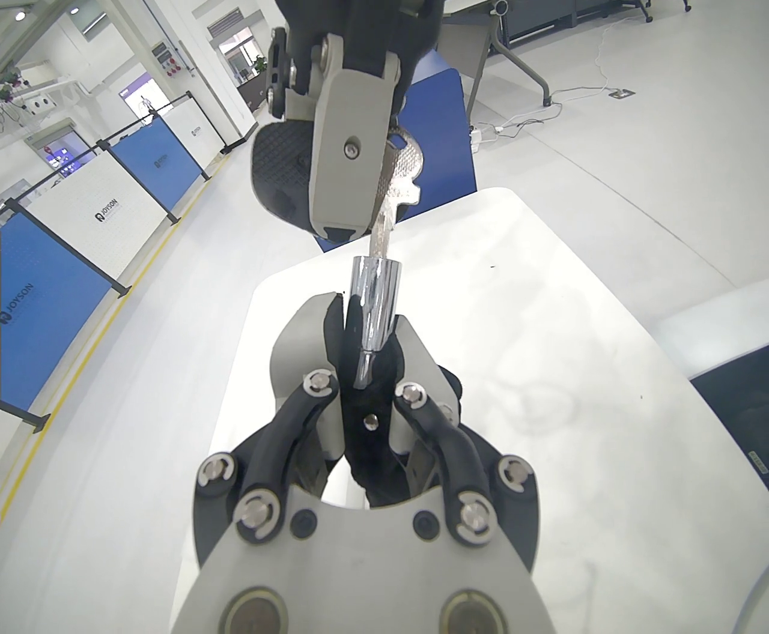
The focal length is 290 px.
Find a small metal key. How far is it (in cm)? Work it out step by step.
Pixel: (401, 190)
Edge pixels: (386, 192), (419, 198)
Size in the image = √((419 - 386)² + (198 - 192)²) = 34 px
Real size ≈ 1.3 cm
Depth = focal length · real size / size in the image = 290 · 1.3 / 34 = 11.1 cm
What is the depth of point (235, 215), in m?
3.00
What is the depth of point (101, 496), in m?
1.30
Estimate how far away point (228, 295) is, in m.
1.99
